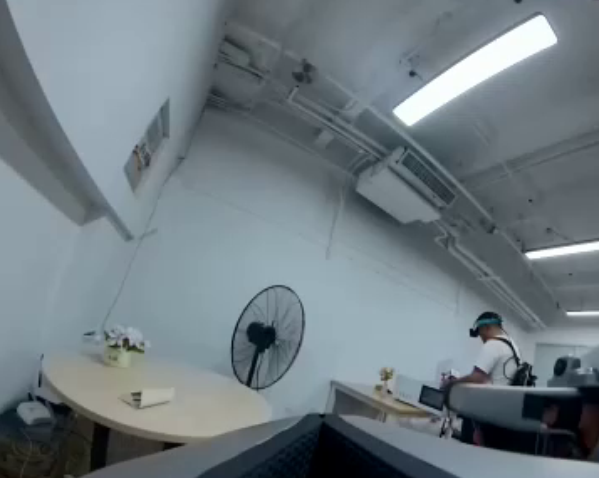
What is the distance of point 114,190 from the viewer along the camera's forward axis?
4.109 feet

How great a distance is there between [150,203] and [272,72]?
59.31 inches

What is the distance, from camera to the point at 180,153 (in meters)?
2.32

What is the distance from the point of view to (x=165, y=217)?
7.084ft

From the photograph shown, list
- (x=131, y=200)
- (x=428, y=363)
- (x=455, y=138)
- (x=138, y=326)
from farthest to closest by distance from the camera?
1. (x=428, y=363)
2. (x=455, y=138)
3. (x=138, y=326)
4. (x=131, y=200)

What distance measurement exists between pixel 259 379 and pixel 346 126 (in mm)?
2424

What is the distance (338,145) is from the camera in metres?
2.92

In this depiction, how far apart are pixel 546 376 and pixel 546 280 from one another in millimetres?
2787

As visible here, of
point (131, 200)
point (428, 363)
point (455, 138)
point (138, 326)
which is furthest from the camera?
point (428, 363)

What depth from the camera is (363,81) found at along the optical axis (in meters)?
2.04

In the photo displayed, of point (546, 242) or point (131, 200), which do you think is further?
point (546, 242)

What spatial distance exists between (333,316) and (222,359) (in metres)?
1.24

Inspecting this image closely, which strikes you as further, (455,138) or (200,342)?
(455,138)

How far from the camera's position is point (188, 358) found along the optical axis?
1.97 m

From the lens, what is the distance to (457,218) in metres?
3.16

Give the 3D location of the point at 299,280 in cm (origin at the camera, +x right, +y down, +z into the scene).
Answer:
(-0.3, 42.8, 257.1)

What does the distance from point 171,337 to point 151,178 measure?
1307 millimetres

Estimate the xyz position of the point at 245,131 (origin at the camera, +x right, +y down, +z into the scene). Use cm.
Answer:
(-56.8, -114.5, 265.5)

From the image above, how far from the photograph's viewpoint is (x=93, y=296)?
4.814 ft

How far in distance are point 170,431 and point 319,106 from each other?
257.6 cm

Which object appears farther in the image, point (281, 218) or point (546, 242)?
point (546, 242)

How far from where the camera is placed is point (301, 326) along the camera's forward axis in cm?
174.9

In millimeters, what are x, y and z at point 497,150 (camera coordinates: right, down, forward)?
(2137, -1078, 2340)
